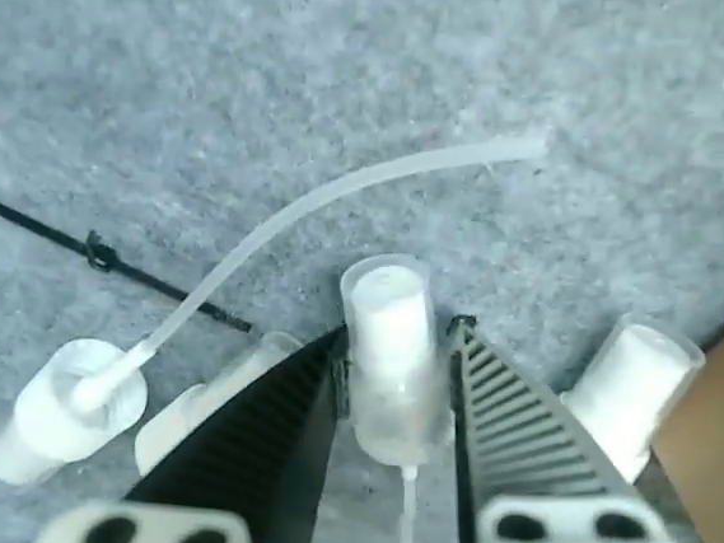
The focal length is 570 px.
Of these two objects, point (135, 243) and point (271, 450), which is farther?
point (135, 243)

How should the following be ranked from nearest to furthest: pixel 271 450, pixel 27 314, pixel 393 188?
pixel 271 450 < pixel 393 188 < pixel 27 314

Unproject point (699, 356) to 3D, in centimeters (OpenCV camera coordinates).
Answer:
(7.1, 1.8, 12.1)

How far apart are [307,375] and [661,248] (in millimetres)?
77

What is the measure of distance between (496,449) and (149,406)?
0.09 m

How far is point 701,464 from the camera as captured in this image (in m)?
0.11

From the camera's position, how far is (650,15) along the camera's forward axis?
0.324ft

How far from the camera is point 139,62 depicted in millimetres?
108

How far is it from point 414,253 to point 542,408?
0.134 ft

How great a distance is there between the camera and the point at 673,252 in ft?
0.39

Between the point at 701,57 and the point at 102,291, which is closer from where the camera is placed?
the point at 701,57

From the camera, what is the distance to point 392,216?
11.9 cm

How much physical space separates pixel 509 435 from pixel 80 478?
4.86 inches

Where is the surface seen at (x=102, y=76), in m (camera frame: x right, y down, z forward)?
(-0.049, -0.037, 0.110)

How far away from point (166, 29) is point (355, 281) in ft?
0.20

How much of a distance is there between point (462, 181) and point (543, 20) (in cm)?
3.2

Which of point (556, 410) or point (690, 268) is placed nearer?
point (556, 410)

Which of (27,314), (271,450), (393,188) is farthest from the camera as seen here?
(27,314)

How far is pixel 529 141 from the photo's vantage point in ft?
0.36

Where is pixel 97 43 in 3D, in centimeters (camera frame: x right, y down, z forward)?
(-4.9, -4.2, 10.7)

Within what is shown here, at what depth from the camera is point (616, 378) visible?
11.8cm

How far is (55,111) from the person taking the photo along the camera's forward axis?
114 mm

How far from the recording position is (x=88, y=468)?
0.517 feet
